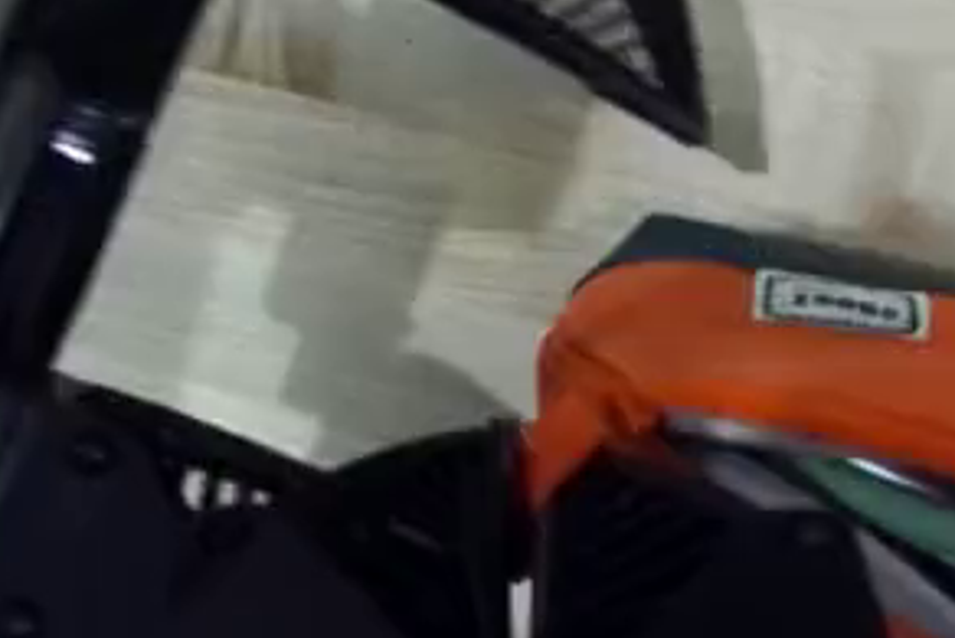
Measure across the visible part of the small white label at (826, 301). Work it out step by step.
Real span ≈ 3.4 cm
Edge pixels: (753, 293), (925, 313)
Span in the image = √((925 - 753)² + (313 - 293)²) = 173 px
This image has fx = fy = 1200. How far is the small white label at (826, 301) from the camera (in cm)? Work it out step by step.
Distance = focal length × real span / span in the image = 1200 × 3.4 / 173 = 23.6 cm
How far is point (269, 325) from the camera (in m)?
0.356
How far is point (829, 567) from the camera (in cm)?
13.7
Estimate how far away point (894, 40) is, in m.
0.310
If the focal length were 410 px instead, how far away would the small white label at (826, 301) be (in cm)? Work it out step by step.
Distance = focal length × real span / span in the image = 410 × 3.4 / 173 = 8.1 cm
